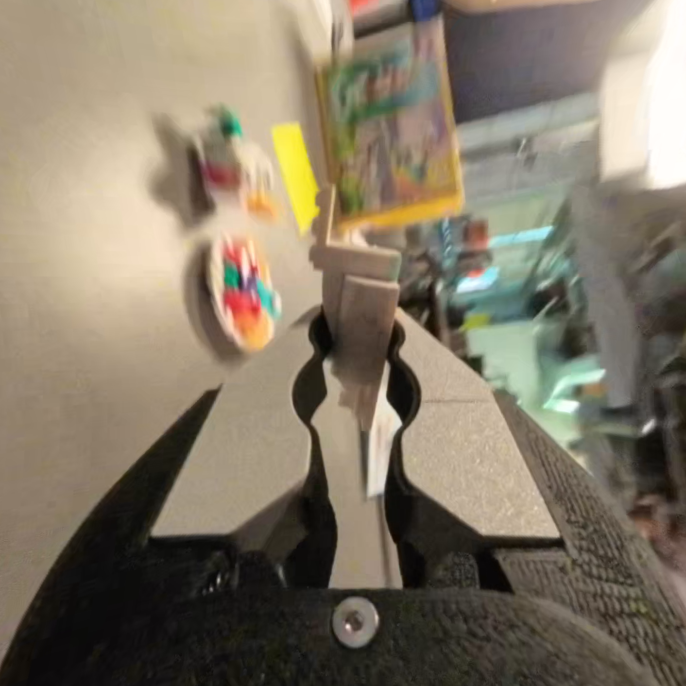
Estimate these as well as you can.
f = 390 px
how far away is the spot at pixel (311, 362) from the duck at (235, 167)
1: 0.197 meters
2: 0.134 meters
2
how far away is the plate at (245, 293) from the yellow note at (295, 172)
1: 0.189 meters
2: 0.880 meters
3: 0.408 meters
1
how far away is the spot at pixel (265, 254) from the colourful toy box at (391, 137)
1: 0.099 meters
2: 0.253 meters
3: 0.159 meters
2
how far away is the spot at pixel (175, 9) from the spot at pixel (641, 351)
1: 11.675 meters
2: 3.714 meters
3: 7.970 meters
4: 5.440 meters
4
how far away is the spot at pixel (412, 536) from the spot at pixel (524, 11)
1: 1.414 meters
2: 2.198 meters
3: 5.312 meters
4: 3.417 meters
2
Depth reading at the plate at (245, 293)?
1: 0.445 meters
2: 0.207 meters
2
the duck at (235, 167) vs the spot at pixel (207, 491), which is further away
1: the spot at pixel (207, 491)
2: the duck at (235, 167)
2
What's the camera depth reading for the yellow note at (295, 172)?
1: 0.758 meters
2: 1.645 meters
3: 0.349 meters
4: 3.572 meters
3
